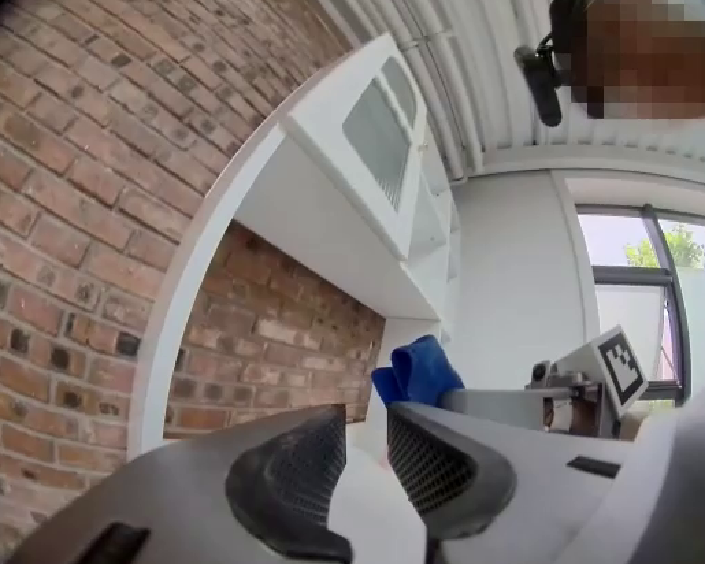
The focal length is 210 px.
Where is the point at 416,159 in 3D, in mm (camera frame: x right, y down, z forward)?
(156, -310, 467)

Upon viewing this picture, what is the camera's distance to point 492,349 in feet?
3.35

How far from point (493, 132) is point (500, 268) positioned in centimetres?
121.0

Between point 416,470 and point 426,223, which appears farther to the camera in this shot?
point 426,223

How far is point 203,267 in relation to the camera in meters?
0.14

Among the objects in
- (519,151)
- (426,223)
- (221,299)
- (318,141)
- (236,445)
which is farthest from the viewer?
(519,151)

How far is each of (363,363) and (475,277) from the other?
3.221 ft

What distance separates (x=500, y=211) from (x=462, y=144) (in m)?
0.65

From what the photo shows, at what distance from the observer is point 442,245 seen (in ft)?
2.62

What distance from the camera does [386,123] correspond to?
1.204 feet

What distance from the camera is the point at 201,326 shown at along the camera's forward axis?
37.4cm

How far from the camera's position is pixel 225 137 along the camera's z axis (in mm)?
404

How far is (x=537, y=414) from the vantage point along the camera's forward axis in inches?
3.56

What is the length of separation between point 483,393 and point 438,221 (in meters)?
0.69

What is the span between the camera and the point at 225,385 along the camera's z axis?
0.40 meters

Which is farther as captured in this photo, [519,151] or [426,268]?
[519,151]

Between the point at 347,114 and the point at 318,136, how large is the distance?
0.09 meters

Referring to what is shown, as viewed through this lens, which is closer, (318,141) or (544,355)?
(318,141)

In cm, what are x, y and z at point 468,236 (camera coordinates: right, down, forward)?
(87.4, -36.0, 142.0)

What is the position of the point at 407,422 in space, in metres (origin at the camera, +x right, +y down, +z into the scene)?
(0.026, 0.069, 0.086)

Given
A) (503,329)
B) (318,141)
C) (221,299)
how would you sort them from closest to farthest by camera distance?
1. (318,141)
2. (221,299)
3. (503,329)

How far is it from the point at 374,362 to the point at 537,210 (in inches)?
62.39

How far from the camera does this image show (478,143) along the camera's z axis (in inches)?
44.40
